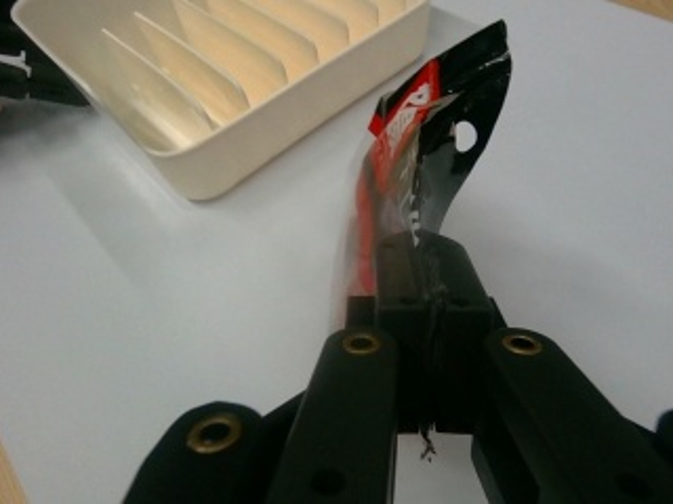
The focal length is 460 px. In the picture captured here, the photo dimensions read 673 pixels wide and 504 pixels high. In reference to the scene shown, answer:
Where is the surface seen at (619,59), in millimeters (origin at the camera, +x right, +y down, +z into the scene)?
(207, -141, 318)

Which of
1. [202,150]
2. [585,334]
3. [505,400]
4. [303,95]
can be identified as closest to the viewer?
[505,400]

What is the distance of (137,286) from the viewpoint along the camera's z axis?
0.264 m

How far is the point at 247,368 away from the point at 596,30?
14.02 inches

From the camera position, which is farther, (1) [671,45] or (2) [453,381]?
(1) [671,45]

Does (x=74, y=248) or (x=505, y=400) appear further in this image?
(x=74, y=248)

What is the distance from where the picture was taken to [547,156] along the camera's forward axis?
0.904ft

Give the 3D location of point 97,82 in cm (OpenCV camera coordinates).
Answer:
(-16.4, -11.7, 32.6)

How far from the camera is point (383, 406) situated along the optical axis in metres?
0.059

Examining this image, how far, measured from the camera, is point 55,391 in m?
0.236

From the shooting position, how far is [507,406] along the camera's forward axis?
0.062m

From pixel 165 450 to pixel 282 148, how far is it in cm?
25.8

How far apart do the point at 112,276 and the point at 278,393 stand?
0.126 m

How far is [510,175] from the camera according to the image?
27.1cm

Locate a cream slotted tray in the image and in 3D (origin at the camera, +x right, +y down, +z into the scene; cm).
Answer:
(240, 64), at (-6.2, -12.3, 30.3)

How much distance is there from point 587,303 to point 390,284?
0.582 feet

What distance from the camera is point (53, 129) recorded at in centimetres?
35.8

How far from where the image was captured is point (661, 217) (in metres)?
0.240
